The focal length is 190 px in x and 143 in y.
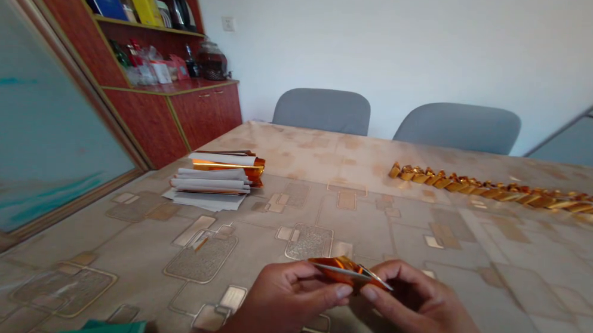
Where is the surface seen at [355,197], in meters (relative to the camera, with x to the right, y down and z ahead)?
(0.124, 0.087, 0.389)

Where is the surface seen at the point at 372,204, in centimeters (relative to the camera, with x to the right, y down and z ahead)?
(15.4, 10.3, 37.2)

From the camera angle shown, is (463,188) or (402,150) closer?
(463,188)

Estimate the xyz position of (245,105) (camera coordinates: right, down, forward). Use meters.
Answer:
(-0.515, -0.806, 1.953)

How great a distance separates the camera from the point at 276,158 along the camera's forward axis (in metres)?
0.517

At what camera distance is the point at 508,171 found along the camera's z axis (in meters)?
0.550

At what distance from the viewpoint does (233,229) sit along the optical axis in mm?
296

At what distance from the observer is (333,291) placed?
16.2 centimetres

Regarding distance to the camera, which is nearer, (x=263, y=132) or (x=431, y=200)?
(x=431, y=200)

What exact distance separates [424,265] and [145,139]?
1661 mm

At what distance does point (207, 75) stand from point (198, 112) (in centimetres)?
53.2

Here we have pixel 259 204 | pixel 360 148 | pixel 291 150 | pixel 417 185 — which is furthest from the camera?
pixel 360 148

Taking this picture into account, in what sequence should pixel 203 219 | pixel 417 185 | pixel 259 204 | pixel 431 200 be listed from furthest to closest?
pixel 417 185 > pixel 431 200 > pixel 259 204 > pixel 203 219

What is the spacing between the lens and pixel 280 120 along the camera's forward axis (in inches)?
32.41

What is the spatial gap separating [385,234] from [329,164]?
267mm

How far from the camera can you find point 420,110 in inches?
27.31

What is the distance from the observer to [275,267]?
0.172m

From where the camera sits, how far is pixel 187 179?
330mm

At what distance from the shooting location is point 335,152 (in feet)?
1.918

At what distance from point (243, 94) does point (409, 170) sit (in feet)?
6.265

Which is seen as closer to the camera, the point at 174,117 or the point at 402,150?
the point at 402,150

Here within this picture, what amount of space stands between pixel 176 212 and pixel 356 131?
2.422ft

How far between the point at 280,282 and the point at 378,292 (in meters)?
0.093
